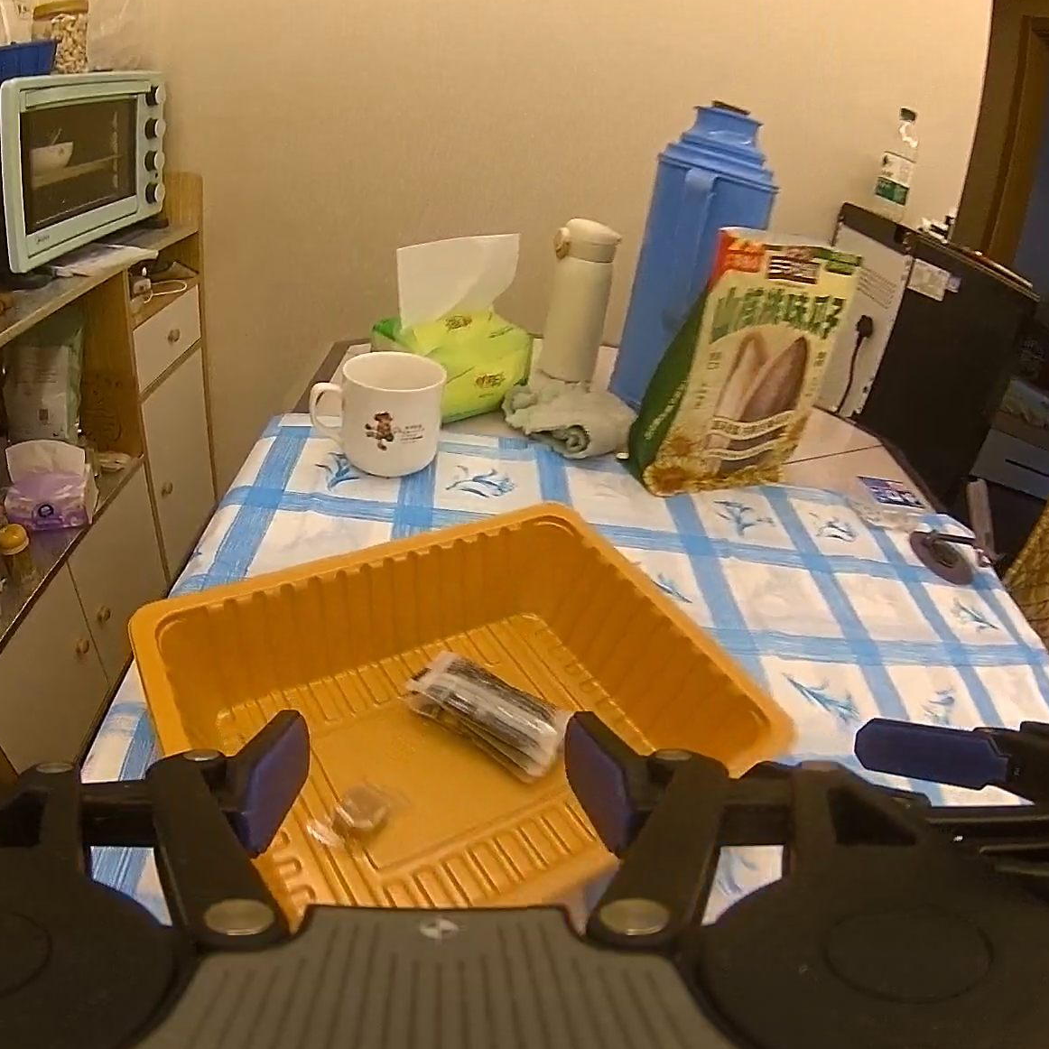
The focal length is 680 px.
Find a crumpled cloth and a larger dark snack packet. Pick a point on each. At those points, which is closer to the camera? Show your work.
Crumpled cloth: pixel (567, 418), depth ≈ 59.7 cm
Larger dark snack packet: pixel (487, 714), depth ≈ 34.4 cm
Compare the depths: 34.4 < 59.7
Closer to the camera: larger dark snack packet
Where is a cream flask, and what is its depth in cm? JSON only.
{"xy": [577, 305], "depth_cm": 70.7}
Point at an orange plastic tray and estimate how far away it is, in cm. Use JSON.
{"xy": [310, 584], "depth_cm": 35.4}
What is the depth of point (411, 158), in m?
1.057
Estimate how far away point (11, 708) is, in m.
0.774
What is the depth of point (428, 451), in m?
0.547
